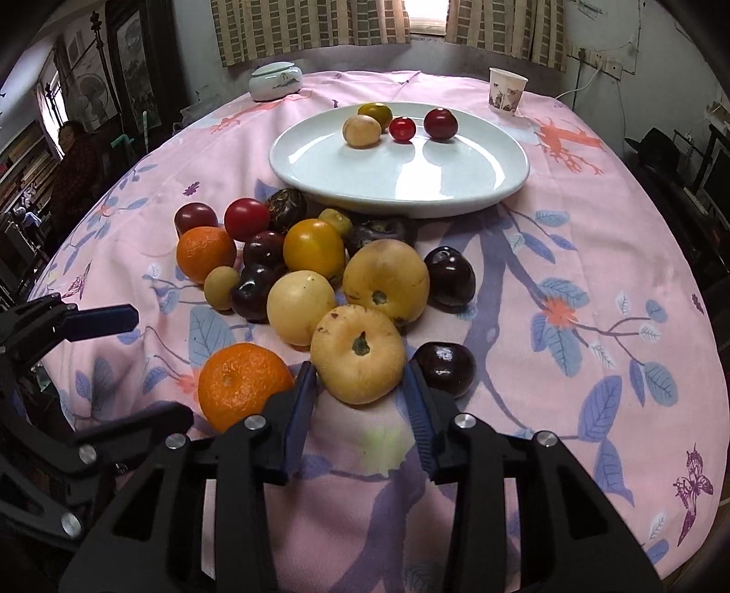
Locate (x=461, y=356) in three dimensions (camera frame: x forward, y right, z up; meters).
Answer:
(0.122, 0.046, -0.027)

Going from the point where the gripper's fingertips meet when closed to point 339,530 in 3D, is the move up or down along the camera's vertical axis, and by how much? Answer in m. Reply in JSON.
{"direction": "down", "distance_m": 0.052}

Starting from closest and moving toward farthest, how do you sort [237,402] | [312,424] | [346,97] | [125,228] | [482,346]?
[237,402] → [312,424] → [482,346] → [125,228] → [346,97]

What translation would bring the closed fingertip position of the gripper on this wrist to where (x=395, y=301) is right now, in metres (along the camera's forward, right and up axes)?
(0.005, 0.015, 0.035)

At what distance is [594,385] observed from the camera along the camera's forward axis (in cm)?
11.5

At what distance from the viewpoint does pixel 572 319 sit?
144 millimetres

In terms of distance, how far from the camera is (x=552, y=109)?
0.41 metres

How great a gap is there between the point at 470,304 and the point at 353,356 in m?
0.08

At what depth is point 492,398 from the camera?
0.13 meters

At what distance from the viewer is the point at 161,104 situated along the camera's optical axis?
1.02m

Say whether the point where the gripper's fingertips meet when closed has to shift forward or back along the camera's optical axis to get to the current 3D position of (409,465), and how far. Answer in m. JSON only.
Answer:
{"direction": "back", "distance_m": 0.019}

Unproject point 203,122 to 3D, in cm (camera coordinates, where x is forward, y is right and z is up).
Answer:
(47.7, -36.5, 40.7)

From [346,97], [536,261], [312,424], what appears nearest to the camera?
[312,424]

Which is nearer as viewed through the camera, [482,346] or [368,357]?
[368,357]

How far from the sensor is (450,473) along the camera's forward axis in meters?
0.06

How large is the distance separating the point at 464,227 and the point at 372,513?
19.2cm

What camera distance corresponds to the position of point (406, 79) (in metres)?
0.51

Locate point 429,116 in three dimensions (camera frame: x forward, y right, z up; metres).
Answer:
(0.268, 0.078, 0.210)

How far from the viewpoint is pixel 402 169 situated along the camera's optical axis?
24.7 centimetres

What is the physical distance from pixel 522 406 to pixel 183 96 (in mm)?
1976

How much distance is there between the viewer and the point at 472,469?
0.184ft

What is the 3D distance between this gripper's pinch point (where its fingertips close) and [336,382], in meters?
0.02

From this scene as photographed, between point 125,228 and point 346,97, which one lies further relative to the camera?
point 346,97

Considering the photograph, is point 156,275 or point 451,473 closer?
point 451,473

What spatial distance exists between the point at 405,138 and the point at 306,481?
319 mm

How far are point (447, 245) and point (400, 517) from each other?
167mm

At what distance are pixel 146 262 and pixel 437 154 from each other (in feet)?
1.03
